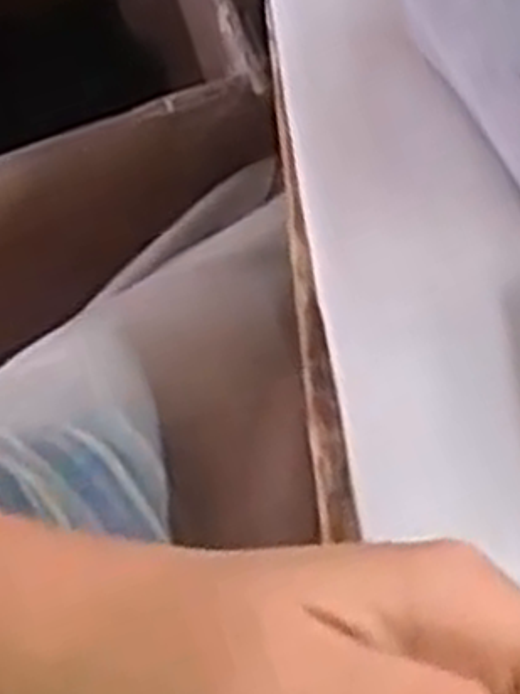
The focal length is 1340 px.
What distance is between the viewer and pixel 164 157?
0.673 m

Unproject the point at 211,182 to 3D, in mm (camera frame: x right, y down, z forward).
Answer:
(-25, -85, 684)

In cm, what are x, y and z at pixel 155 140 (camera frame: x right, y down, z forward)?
(-5.2, -10.4, 66.7)

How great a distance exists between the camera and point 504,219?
44.7 centimetres

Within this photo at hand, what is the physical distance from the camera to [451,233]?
45.0 cm

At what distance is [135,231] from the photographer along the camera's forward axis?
68.8cm

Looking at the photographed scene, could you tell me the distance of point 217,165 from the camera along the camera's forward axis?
68.0 centimetres

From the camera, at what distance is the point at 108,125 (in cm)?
66.3

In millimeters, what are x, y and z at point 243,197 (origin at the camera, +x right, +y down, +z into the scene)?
(-9, -76, 681)

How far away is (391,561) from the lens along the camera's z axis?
25.5cm

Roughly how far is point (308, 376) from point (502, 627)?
21.5 centimetres

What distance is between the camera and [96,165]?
0.670 m

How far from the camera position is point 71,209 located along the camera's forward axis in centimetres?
67.7
